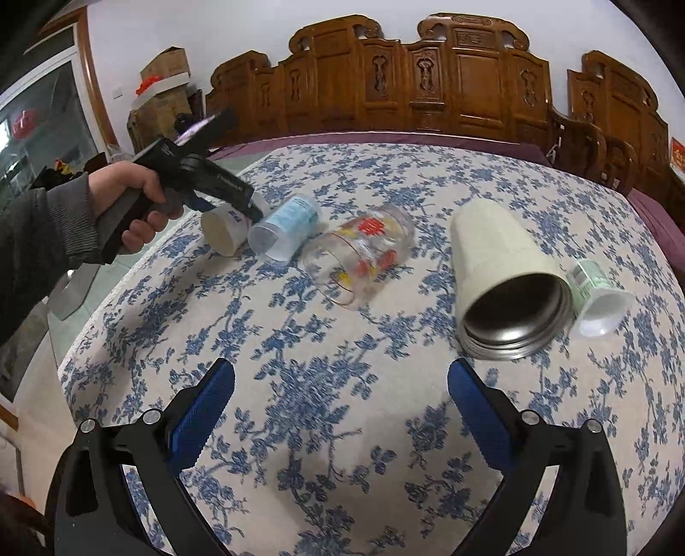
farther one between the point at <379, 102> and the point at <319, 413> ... the point at <379, 102>
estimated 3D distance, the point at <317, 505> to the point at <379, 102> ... 54.5 inches
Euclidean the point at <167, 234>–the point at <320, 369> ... 17.5 inches
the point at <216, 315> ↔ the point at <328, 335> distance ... 5.1 inches
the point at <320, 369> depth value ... 8.0 inches
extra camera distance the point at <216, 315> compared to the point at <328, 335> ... 1.4 inches
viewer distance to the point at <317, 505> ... 5.1 inches
